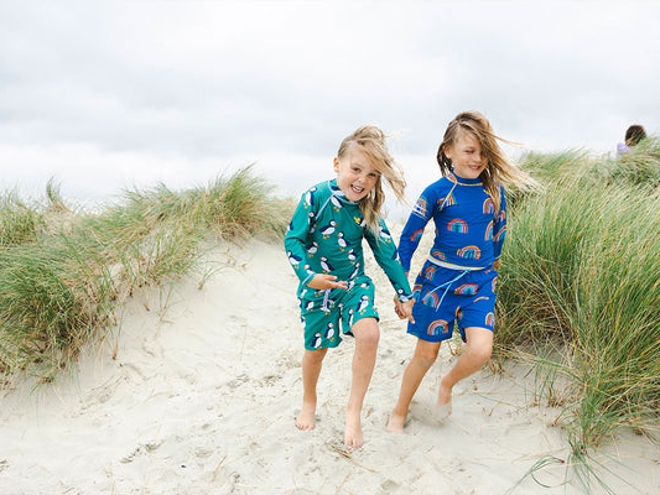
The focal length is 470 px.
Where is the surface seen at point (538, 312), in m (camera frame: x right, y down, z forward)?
(1.57, 0.49, 3.48)

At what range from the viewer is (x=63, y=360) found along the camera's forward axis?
162 inches

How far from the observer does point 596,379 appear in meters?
2.59

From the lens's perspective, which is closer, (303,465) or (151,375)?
(303,465)

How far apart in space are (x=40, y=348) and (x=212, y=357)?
4.85ft

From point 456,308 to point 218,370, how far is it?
2367 millimetres

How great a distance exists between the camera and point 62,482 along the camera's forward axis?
3.07 metres

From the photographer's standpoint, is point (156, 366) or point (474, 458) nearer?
point (474, 458)

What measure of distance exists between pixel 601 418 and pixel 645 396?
1.28ft

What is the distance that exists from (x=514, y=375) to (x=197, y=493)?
2252 mm

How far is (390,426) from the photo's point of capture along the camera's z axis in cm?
303

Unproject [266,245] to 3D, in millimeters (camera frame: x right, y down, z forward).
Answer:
(-844, -26, 6254)

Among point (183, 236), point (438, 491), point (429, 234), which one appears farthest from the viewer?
point (429, 234)

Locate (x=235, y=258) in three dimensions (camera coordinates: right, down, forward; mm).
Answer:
(-1163, 130, 5783)

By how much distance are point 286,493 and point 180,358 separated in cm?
201

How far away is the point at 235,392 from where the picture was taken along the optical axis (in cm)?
384

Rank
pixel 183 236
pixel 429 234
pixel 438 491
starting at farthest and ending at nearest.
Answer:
1. pixel 429 234
2. pixel 183 236
3. pixel 438 491

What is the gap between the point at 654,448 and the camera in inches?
104

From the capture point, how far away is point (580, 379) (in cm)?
273

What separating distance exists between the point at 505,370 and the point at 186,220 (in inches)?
150

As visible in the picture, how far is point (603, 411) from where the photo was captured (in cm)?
267

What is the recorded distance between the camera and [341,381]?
152 inches

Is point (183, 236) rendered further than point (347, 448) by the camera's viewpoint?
Yes
